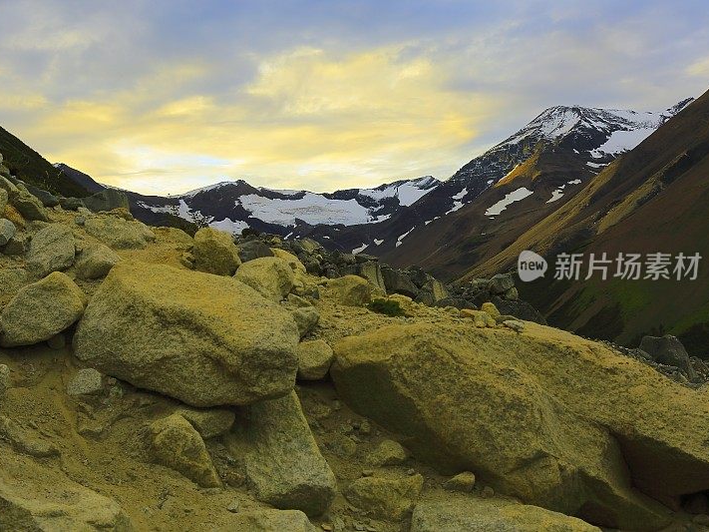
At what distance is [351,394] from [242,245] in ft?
26.8

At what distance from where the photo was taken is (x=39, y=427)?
8.63 metres

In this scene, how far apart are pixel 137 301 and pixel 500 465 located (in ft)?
22.8

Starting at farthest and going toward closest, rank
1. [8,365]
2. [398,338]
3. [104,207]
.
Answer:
[104,207] → [398,338] → [8,365]

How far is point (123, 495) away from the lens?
807cm

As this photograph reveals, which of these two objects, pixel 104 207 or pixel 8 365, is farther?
pixel 104 207

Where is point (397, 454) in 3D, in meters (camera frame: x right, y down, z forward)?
(0.79, 3.48, 11.08)

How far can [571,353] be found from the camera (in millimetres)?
12590

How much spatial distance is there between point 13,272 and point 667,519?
1373 cm

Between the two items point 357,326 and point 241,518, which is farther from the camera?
point 357,326

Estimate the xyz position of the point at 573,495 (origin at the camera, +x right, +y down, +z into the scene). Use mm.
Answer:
(4096, 4287, 11306)

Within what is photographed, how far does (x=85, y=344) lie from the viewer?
9.96 meters

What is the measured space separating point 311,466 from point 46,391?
4.38 metres

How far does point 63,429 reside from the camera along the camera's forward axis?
8850mm

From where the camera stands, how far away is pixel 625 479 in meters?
12.0

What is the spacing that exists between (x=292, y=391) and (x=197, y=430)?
2028 mm

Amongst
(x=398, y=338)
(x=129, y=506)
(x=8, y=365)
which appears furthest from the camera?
(x=398, y=338)

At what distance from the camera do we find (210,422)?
9478 mm

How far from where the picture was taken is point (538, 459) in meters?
10.9

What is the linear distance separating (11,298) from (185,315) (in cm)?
336

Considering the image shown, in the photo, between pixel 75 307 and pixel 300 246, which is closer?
pixel 75 307

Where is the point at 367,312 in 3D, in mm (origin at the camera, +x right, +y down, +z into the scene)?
(322, 1178, 15075)

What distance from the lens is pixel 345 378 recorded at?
11780mm
